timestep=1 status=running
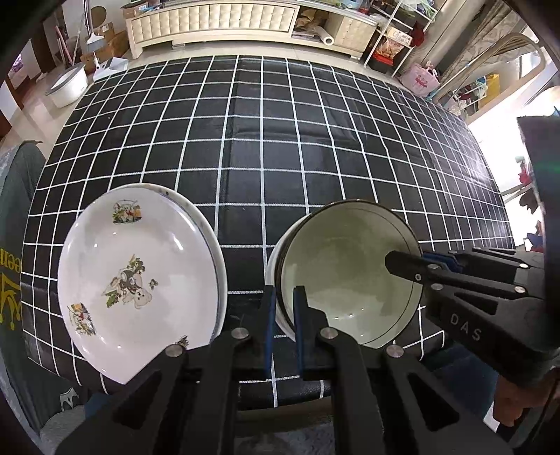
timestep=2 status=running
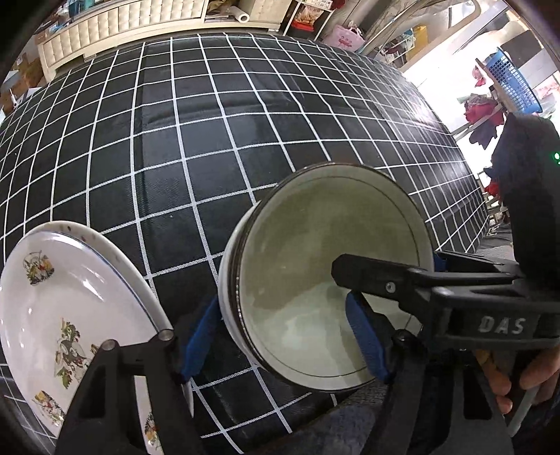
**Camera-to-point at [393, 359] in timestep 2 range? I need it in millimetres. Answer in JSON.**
{"estimate_mm": 64}

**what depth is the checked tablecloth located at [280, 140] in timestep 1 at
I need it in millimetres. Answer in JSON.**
{"estimate_mm": 268}

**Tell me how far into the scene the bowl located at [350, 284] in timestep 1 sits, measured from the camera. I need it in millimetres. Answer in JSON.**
{"estimate_mm": 162}

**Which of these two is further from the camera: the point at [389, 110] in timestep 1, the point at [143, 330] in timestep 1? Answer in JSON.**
{"estimate": "point at [389, 110] in timestep 1"}

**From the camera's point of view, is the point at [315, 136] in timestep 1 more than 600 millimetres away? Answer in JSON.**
{"estimate": false}

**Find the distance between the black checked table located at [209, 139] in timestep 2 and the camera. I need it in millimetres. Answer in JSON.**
{"estimate_mm": 187}

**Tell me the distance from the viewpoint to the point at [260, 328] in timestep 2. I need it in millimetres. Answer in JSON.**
{"estimate_mm": 94}

